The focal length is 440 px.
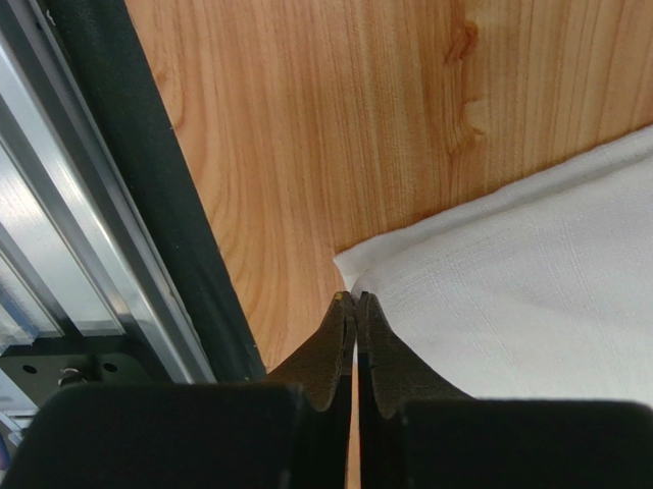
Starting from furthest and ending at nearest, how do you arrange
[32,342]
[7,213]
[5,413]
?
1. [5,413]
2. [32,342]
3. [7,213]

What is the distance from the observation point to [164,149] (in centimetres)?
16.1

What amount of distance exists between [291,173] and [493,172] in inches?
2.51

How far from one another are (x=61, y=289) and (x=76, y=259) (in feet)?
0.07

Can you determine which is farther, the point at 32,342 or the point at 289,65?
the point at 32,342

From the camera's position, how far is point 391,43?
116 mm

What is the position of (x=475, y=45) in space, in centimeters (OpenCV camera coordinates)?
(3.9, -5.2, 11.3)

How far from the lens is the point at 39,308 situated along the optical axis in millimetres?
198

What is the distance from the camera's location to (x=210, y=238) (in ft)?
0.61

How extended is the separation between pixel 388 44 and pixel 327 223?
0.202 ft

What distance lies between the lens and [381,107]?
0.13 meters

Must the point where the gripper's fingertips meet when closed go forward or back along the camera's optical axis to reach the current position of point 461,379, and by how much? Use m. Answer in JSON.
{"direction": "forward", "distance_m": 0.040}

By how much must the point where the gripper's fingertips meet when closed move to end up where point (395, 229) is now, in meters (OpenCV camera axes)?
(0.013, -0.025, 0.002)

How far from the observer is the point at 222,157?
0.14 m

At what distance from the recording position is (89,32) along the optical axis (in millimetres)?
138

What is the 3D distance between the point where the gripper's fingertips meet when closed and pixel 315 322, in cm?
4.0

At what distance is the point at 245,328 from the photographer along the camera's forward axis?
0.709 ft

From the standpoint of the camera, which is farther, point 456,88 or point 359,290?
point 359,290

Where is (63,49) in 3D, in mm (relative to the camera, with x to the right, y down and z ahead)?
(-82, -61, 144)

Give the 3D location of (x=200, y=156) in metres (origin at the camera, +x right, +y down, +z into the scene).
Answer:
(-0.040, -0.028, 0.144)

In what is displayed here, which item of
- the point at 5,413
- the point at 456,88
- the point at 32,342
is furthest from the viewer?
the point at 5,413

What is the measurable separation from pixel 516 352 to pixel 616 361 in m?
0.04

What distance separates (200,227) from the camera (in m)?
0.18

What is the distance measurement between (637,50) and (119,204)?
6.81 inches

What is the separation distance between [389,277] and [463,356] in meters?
0.05

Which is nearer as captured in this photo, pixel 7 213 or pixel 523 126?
pixel 523 126

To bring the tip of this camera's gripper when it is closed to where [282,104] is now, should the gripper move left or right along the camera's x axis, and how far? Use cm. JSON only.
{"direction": "left", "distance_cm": 2.3}
